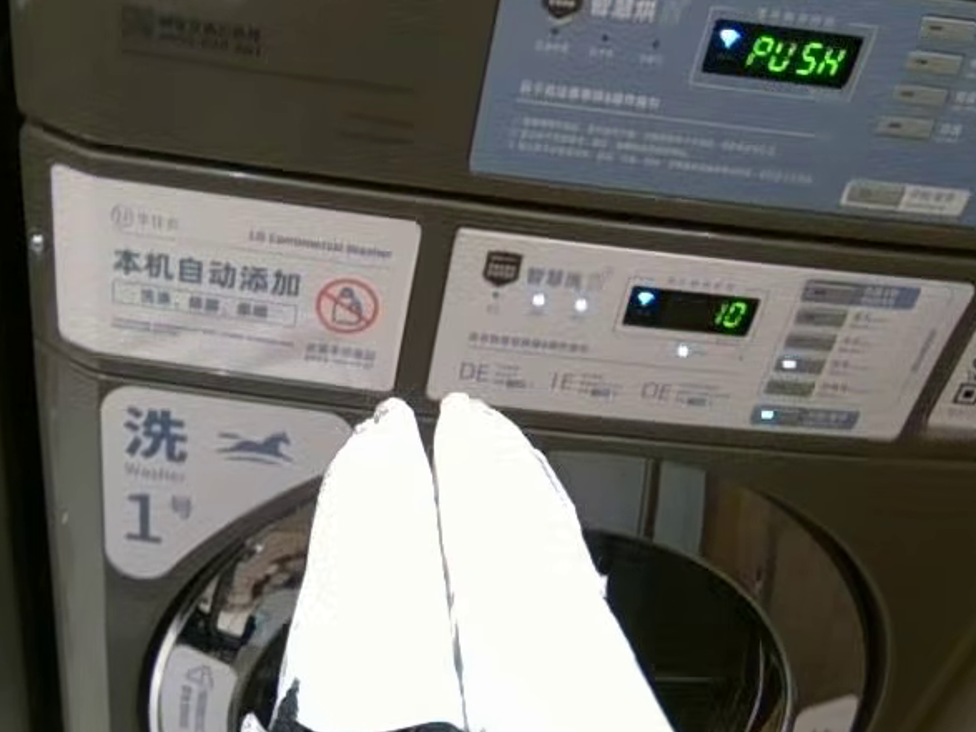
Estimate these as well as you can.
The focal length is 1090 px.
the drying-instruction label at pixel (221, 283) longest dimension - 18.9 cm.
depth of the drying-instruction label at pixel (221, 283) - 57.2 cm.
